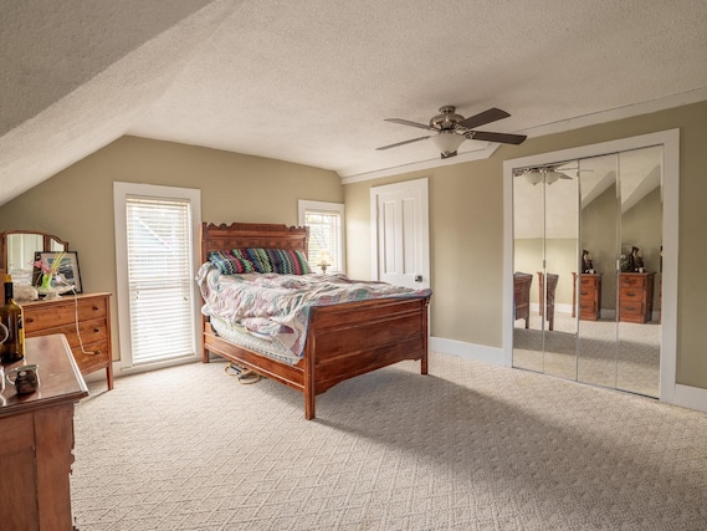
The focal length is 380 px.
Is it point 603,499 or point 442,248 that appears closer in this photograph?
point 603,499

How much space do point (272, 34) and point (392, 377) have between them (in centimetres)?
324

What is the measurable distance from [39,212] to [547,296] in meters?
5.09

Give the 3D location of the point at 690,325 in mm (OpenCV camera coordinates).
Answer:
(2809, 498, 3206)

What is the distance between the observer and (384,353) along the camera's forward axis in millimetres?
3618

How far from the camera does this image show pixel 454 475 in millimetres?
2288

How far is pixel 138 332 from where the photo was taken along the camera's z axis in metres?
4.18

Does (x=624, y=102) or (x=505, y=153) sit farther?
(x=505, y=153)

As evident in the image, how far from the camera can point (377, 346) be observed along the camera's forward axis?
140 inches

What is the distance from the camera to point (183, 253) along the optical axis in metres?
4.47

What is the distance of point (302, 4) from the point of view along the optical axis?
1897mm

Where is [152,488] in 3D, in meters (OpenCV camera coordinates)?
(-1.17, 1.29, 2.20)

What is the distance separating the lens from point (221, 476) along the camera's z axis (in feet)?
7.58

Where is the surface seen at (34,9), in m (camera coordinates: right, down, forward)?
(-0.91, -0.72, 1.07)

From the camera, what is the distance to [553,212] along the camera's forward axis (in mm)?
3942

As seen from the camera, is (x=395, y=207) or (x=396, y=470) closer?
(x=396, y=470)

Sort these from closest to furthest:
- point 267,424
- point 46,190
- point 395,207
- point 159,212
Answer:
1. point 267,424
2. point 46,190
3. point 159,212
4. point 395,207

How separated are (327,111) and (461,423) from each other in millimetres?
2859

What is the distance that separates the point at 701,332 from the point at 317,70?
368 cm

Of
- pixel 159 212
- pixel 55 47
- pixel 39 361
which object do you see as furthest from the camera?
pixel 159 212

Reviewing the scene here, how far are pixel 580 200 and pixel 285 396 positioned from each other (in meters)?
3.43

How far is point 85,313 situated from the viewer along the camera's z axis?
3.44m

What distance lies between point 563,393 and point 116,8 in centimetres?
409
